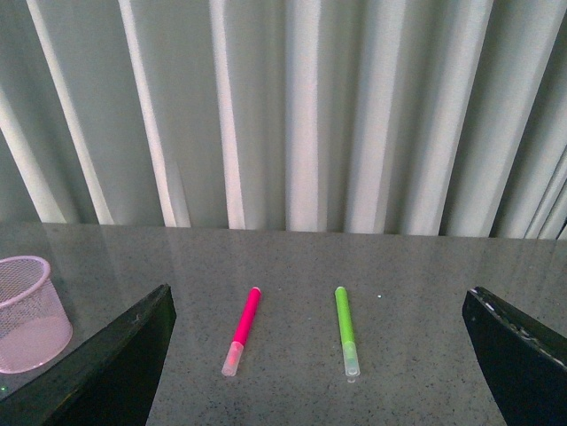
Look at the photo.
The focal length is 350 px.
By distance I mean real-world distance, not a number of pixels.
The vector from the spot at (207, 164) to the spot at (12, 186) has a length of 397 mm.
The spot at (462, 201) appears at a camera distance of 620 mm.
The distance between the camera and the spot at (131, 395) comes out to 78 mm.
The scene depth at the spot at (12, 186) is 685 mm.
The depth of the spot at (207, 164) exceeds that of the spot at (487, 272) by 97 mm.
